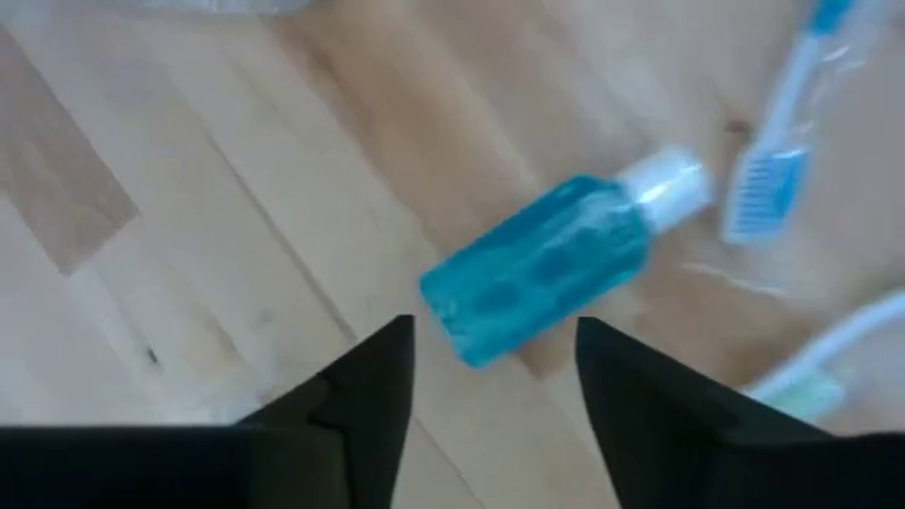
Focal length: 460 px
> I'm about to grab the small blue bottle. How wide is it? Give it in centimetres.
The small blue bottle is approximately 3.5 cm in width.
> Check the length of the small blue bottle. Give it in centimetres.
In real life, the small blue bottle is about 9.7 cm long.
